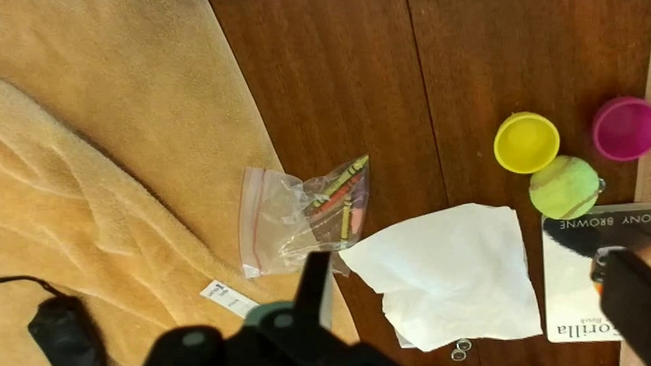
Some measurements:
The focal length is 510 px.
> Before I do anything, I need to know how wide the white cloth is. Use inches. Digits only.
6.6
> I want to know how far the towel at 100,135 is from the camera. Use inches. Digits only.
21.6
